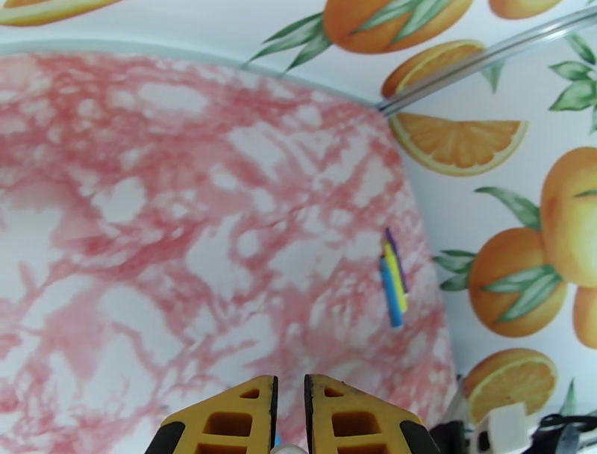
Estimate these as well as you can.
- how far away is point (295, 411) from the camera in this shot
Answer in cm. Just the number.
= 29.9
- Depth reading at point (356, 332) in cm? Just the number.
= 40.4
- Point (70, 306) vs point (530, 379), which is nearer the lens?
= point (70, 306)
